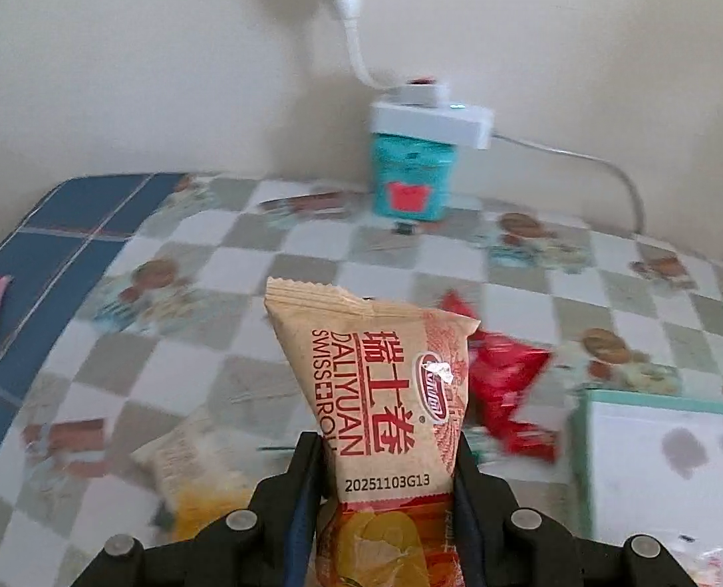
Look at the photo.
| more remote of the checked tablecloth near [221, 308] and the teal box near [412, 179] | The teal box |
| the white power strip near [432, 119] to the surface at [153, 538] dist | 16.2 inches |
| nearest to cam (the surface at [153, 538]|the white power strip near [432, 119]) | The surface at [153, 538] |
| the surface at [231, 8] distance to camera | 14.3 inches |
